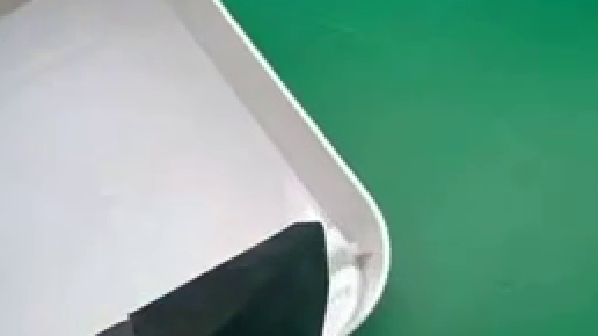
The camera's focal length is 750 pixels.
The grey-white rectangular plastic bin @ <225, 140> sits 30.0 cm from the camera.
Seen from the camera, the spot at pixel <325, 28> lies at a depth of 30.9 cm.
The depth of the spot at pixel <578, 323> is 26.6 cm.
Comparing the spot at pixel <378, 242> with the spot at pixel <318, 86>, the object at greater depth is the spot at pixel <318, 86>.
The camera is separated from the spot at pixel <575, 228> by 27.5 cm.
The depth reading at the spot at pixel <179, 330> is 7.8 cm.
